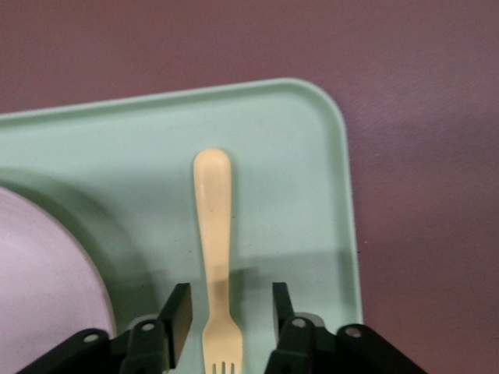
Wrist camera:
The distance from the fingertips to the tray at x=288, y=180 is 7.4 cm.
From the fingertips, the nearer of the plate at x=39, y=288 and the fork at x=214, y=227 is the fork.
